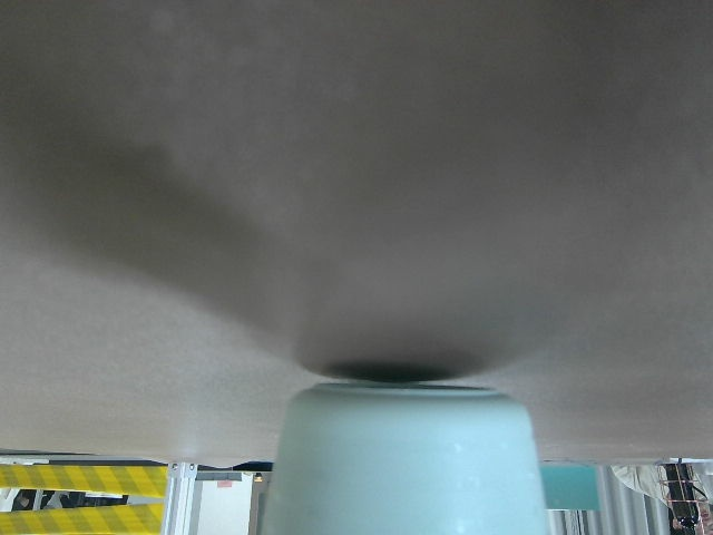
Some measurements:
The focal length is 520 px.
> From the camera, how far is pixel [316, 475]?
Close to 8.8 cm.
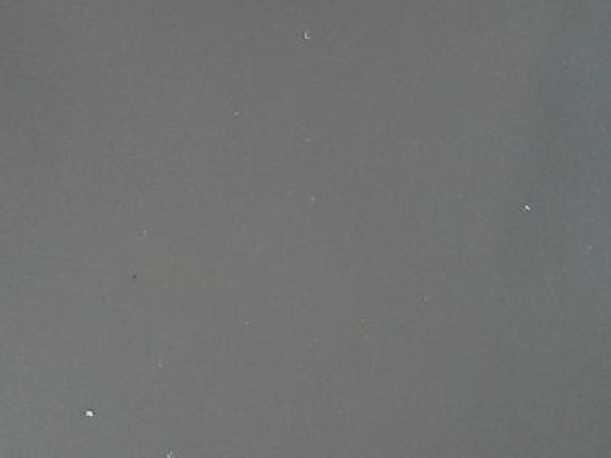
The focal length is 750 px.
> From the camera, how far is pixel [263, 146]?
Close to 31.1 cm.
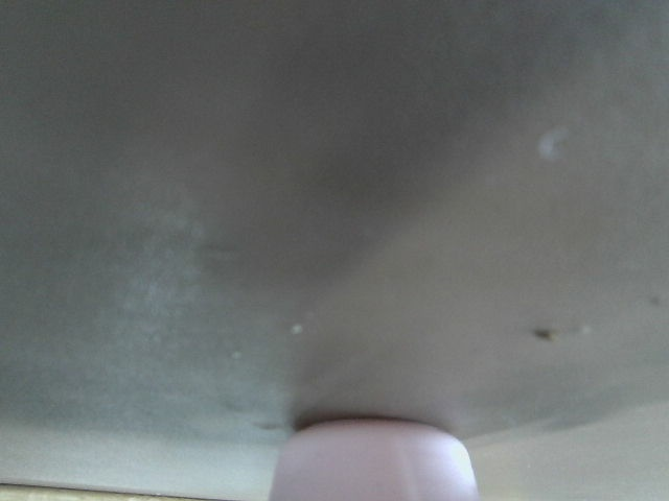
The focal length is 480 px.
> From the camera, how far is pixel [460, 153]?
Close to 4.7 cm.
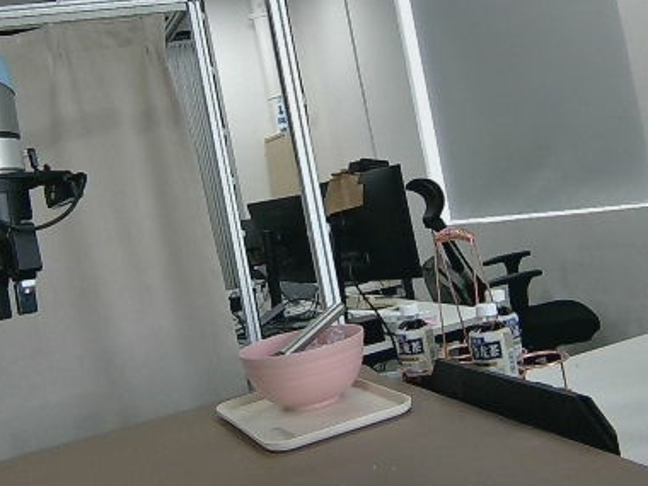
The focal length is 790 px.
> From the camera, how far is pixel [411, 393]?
Close to 119.4 cm.
